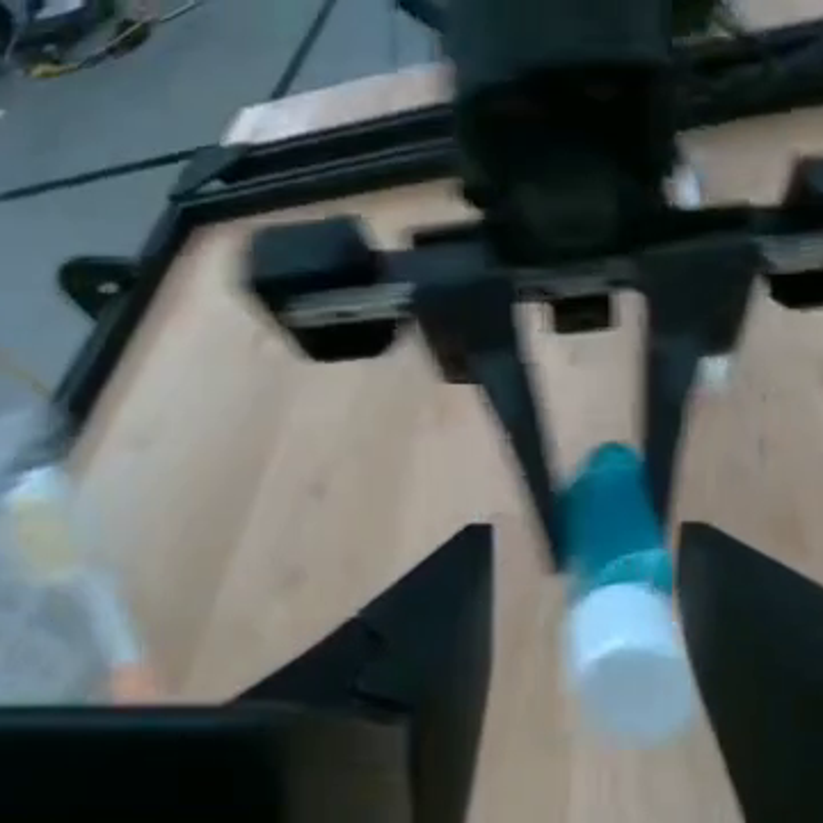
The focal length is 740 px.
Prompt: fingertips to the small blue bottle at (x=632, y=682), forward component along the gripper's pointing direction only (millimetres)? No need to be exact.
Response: Along the tool axis, the small blue bottle at (x=632, y=682) sits beyond the tool tip by 9 millimeters.

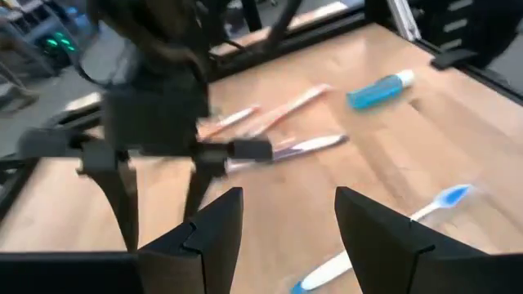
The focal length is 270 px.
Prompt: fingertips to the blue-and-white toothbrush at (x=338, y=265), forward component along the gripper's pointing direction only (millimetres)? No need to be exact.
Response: Along the tool axis, the blue-and-white toothbrush at (x=338, y=265) sits beyond the tool tip by 81 millimeters.

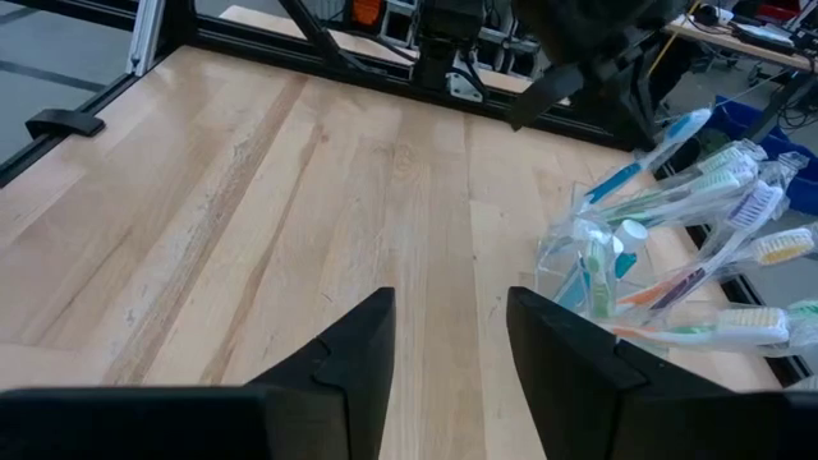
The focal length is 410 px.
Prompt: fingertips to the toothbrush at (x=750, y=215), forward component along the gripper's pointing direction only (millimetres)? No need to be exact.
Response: Along the tool axis, the toothbrush at (x=750, y=215) sits beyond the tool tip by 152 millimeters.

